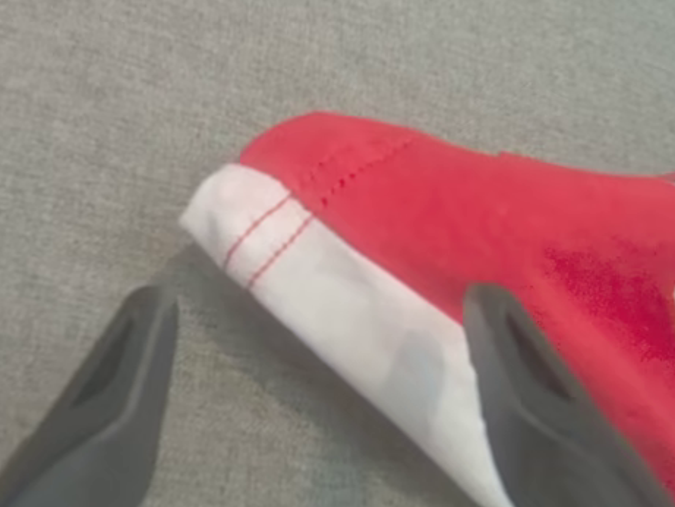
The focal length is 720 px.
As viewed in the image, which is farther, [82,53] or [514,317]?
[82,53]

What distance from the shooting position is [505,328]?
3.74 inches

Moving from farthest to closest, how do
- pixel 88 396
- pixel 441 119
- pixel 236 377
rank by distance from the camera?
pixel 441 119 > pixel 236 377 > pixel 88 396

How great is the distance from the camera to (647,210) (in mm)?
125

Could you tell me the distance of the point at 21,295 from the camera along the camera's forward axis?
126 mm

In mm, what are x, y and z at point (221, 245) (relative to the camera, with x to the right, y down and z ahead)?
(-19, -1, 119)

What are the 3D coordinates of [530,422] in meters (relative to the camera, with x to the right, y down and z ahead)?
(0.022, 0.019, 0.080)

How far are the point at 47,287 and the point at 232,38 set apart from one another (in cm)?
7.6

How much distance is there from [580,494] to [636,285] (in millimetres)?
67

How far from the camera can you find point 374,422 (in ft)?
0.475

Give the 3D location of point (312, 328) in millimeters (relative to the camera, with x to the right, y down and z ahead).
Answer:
(-4, 13, 120)

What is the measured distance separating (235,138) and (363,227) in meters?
0.053

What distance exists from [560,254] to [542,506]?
0.054 metres

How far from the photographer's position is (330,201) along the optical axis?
118 mm

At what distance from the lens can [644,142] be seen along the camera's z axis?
22.4 centimetres

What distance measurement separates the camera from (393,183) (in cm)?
12.0

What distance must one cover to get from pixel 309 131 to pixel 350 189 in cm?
1.4

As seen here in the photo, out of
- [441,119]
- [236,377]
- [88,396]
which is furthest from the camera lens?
[441,119]

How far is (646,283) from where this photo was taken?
0.129 metres

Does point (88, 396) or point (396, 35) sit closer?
point (88, 396)

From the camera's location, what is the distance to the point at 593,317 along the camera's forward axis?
13.2cm

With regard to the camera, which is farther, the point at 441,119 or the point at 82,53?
the point at 441,119

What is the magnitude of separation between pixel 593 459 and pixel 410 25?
15.3cm
